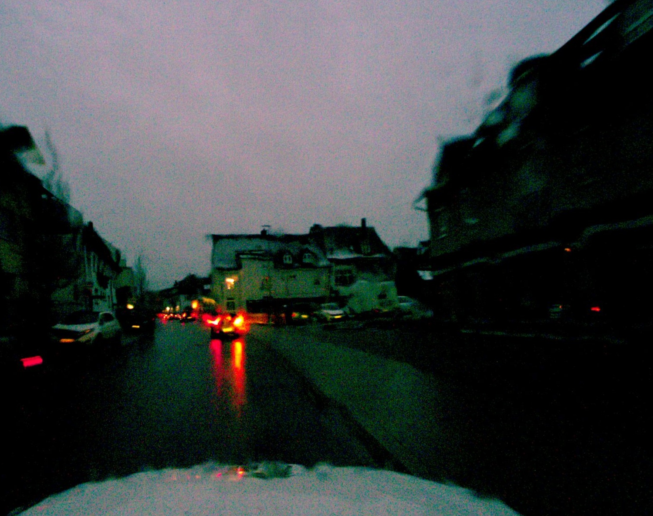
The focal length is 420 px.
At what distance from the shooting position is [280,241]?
199 feet

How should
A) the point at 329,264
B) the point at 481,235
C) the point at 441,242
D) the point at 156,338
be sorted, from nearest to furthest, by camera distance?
1. the point at 481,235
2. the point at 441,242
3. the point at 156,338
4. the point at 329,264

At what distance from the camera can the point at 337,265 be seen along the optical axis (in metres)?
61.2

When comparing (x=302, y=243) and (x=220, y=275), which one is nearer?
(x=220, y=275)

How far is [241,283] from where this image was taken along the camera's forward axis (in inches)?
2144

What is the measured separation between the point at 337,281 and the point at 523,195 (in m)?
44.6

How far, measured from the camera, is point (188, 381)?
8.50 metres

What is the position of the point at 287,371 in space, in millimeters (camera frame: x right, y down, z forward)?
(-948, 2679, 9913)

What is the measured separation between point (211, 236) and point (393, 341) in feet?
155

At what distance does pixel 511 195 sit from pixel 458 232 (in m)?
3.86

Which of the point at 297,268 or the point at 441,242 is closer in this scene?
the point at 441,242

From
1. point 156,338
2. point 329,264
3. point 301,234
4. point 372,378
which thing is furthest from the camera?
point 301,234

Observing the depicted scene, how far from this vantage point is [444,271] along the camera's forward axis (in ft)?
74.1

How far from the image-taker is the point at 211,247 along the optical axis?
187ft

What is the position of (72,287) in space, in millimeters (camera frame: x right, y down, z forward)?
(-17778, 1880, 27138)

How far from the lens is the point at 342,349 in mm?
13998

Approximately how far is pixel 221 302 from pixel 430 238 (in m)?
45.3

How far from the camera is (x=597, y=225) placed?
1346cm

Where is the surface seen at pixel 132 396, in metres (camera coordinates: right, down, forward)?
(-3.48, 2.44, 6.97)

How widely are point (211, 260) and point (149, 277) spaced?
2415 centimetres

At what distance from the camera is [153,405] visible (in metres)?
6.48

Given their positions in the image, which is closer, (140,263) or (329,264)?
(140,263)

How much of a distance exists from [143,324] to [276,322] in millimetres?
10610
